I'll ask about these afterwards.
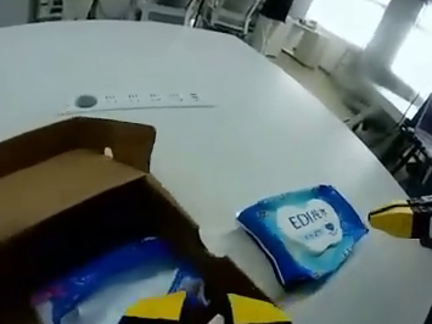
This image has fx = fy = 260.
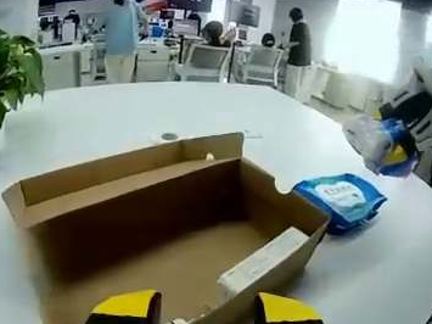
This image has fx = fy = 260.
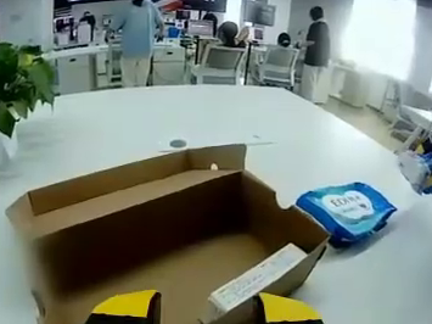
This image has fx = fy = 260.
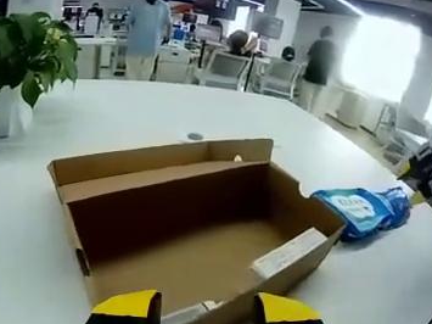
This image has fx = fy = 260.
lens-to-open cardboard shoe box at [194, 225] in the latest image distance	35 centimetres
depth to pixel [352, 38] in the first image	347 centimetres
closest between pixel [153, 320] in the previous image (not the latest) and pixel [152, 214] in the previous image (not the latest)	Pixel [153, 320] in the previous image (not the latest)
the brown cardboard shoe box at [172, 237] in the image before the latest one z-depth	33 centimetres
